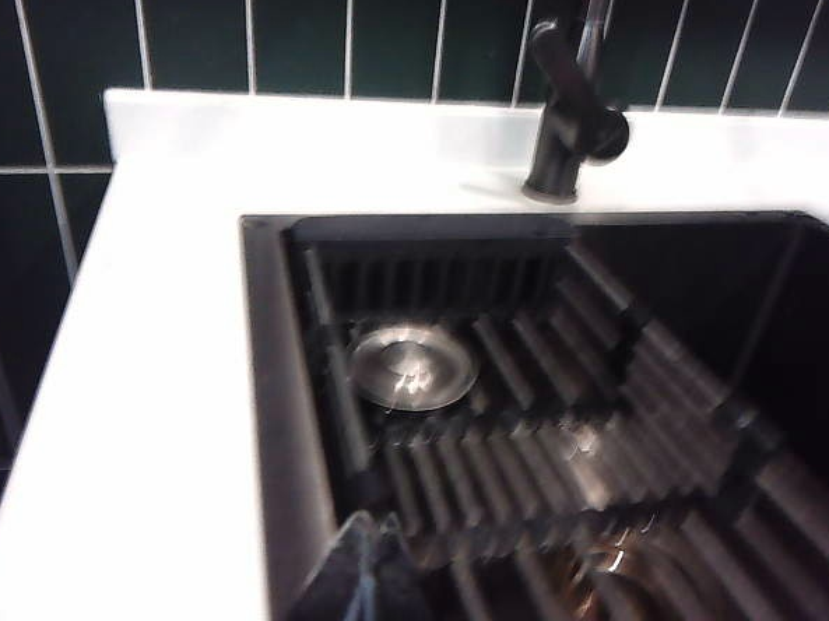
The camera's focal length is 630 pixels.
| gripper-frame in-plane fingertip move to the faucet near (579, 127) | Right by 107 millimetres; down by 41 millimetres |
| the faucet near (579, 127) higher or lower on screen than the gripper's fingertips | Higher |
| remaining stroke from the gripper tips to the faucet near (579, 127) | 388 millimetres |
